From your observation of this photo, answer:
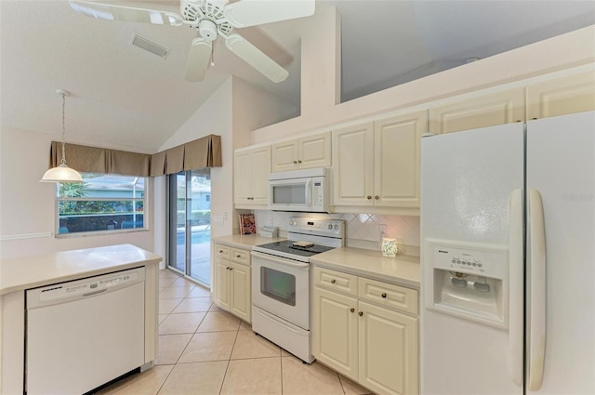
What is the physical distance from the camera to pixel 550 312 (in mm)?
952

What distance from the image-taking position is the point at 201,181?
4.09 metres

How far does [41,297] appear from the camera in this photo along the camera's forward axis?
58.4 inches

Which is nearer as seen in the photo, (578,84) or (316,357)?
(578,84)

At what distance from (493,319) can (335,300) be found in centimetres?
103

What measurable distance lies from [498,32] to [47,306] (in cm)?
431

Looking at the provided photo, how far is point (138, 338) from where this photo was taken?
1.90 meters

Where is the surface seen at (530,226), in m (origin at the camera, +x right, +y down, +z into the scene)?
(0.96, 0.12, 0.98)

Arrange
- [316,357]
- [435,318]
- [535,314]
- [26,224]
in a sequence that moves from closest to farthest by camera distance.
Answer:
[535,314], [435,318], [316,357], [26,224]

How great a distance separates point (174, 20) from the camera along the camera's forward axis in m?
1.46

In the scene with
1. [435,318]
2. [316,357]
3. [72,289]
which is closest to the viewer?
[435,318]

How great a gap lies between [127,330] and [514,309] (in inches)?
95.7

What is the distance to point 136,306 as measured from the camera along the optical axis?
6.17ft

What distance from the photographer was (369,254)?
2131mm

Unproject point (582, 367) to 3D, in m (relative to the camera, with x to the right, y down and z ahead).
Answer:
(1.08, 0.64, 0.91)

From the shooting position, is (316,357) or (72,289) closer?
(72,289)

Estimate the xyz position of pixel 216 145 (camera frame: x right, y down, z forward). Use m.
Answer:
(-1.14, -0.73, 3.35)

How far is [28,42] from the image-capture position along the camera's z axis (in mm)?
2334

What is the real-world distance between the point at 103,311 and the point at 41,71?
281 cm

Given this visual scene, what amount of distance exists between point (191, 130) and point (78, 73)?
1.46m

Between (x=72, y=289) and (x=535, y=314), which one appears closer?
(x=535, y=314)

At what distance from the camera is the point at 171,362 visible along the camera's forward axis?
212 cm

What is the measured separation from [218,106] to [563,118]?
3.44m
